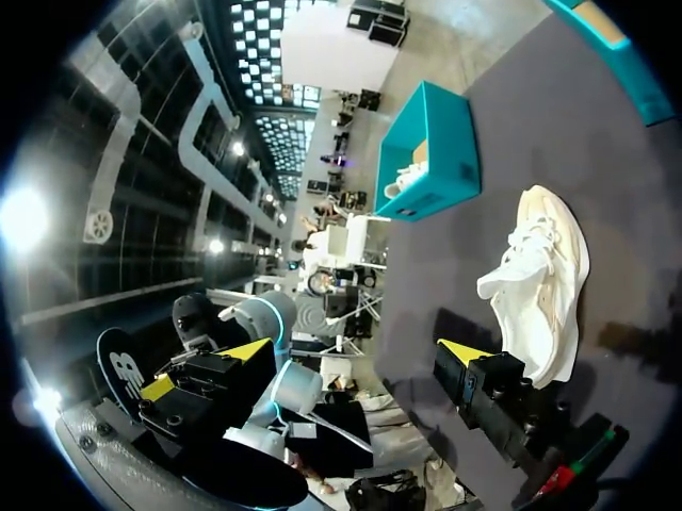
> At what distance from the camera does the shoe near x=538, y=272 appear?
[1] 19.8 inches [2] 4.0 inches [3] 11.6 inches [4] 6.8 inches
4
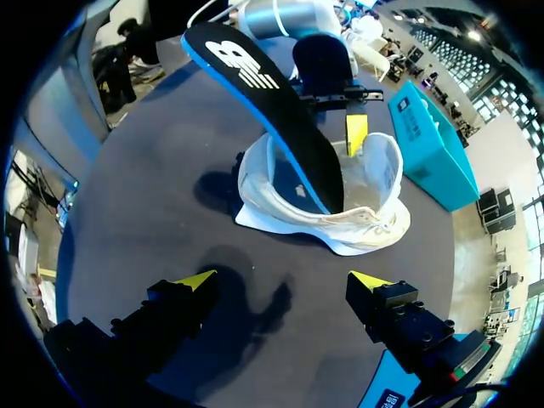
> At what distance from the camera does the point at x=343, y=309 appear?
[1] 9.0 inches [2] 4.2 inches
1
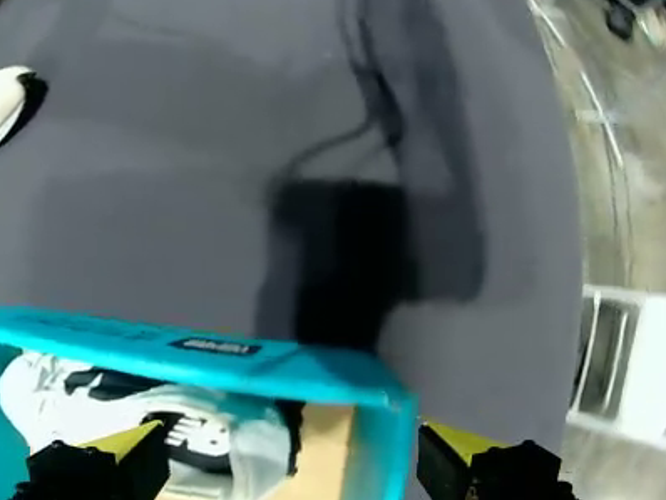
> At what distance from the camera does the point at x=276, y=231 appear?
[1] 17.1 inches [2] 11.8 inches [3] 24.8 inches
2
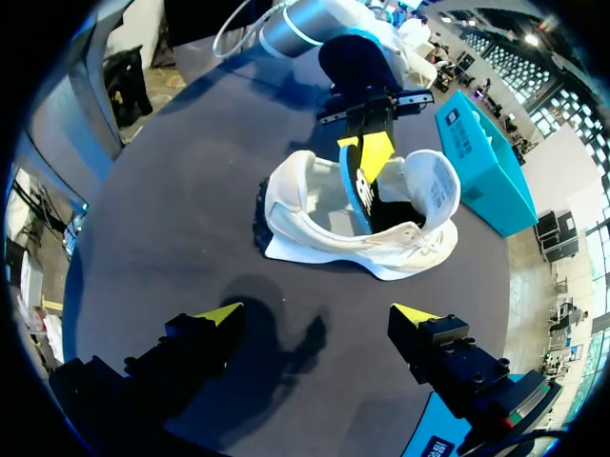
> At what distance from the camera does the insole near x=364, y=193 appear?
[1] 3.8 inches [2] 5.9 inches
2
